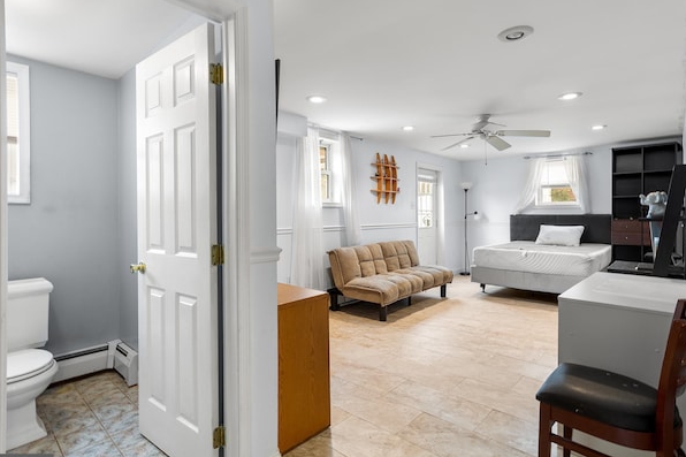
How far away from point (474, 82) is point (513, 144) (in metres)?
3.16

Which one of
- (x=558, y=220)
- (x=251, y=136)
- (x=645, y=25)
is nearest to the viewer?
(x=251, y=136)

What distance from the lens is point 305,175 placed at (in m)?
4.45

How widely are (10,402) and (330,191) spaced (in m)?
3.79

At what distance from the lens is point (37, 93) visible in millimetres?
2617

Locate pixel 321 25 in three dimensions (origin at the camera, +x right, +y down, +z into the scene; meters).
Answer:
(-0.13, -1.21, 2.26)

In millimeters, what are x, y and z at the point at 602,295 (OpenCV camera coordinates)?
(1311, 338, 1897)

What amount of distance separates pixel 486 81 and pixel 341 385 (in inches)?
107

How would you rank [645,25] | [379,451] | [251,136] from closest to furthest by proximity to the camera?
[251,136] → [379,451] → [645,25]

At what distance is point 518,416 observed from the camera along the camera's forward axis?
2.22 metres

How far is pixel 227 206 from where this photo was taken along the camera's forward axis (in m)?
1.57

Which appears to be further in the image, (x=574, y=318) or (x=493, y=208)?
(x=493, y=208)

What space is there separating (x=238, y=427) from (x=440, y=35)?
8.04 ft

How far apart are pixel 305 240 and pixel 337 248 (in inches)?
24.9

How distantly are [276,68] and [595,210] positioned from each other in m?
6.49

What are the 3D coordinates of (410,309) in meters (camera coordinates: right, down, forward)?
(0.86, 1.04, 4.82)

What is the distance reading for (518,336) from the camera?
12.2 ft

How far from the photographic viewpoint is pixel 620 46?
2.55m

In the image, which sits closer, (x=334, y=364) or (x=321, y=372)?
(x=321, y=372)

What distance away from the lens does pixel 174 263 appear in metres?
1.77

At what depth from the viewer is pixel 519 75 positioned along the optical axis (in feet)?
10.1

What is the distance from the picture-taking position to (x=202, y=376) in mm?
1640

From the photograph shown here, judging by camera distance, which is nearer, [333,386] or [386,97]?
[333,386]
